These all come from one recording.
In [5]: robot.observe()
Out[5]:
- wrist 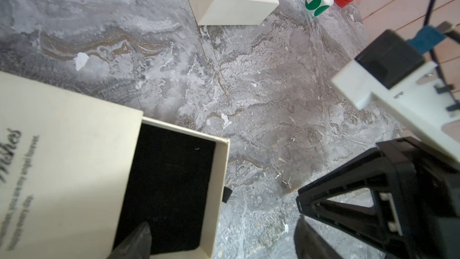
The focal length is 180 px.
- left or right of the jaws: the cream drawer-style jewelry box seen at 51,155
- left
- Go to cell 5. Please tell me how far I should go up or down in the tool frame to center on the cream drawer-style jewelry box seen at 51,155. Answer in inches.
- 1.7 inches up
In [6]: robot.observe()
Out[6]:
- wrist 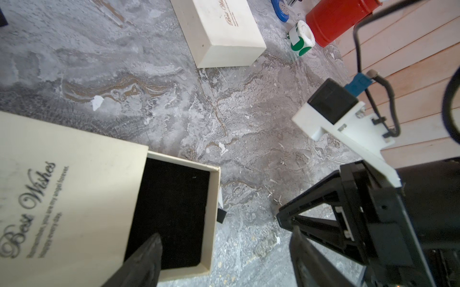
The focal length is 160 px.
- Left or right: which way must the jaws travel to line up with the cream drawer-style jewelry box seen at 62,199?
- left
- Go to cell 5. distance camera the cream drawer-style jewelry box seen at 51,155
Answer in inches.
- roughly 3.0 inches
